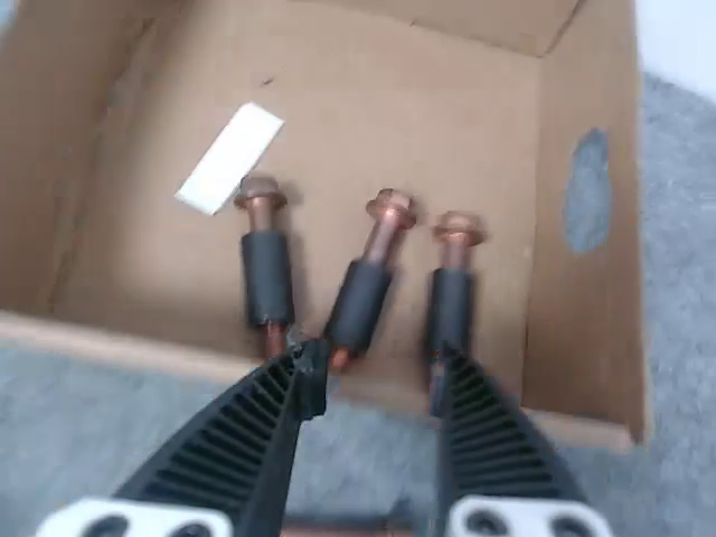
How far is the white label at pixel (229, 157) from me, looking through this camera?
a. 2.8 inches
b. 14.5 inches
c. 4.8 inches
d. 8.4 inches
d
Determine whether the spot at (619, 154) or the spot at (584, 94) is closer to the camera.
a. the spot at (619, 154)
b. the spot at (584, 94)
a
In terms of distance to the camera, which is greater: the spot at (329, 292) or the spot at (24, 44)?
a. the spot at (24, 44)
b. the spot at (329, 292)
b
Can you tell me which is farther away, the spot at (49, 189) or the spot at (525, 33)?
a. the spot at (49, 189)
b. the spot at (525, 33)
b
